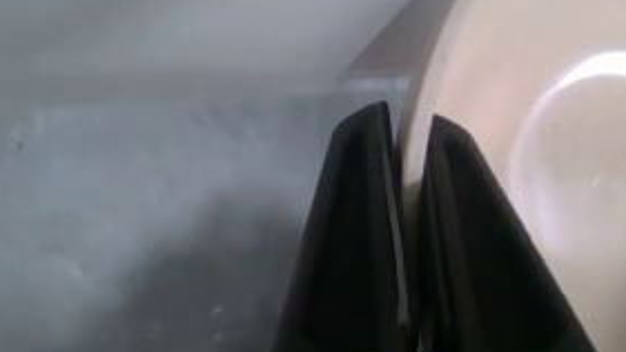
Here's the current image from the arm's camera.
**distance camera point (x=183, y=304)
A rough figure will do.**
76 centimeters

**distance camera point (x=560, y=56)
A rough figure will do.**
16 centimeters

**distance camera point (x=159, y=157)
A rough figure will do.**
77 centimeters

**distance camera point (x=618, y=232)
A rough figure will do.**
17 centimeters

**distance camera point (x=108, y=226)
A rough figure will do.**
75 centimeters

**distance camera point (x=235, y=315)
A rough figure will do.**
77 centimeters

